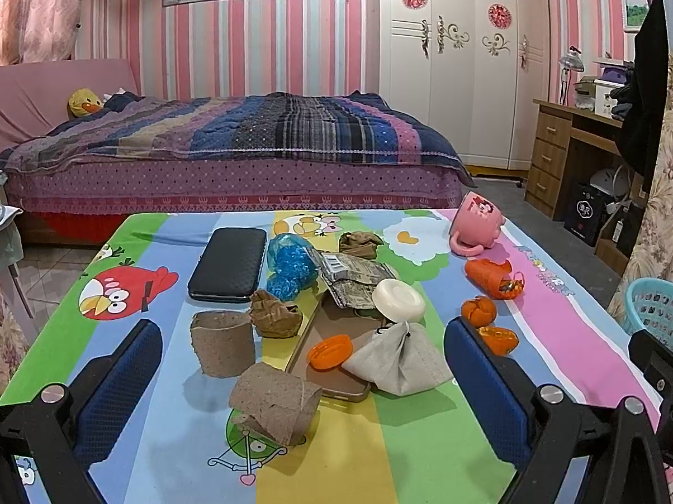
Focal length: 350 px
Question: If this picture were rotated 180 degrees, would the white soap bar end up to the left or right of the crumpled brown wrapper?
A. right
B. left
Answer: B

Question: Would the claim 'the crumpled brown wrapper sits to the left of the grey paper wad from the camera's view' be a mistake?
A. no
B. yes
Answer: A

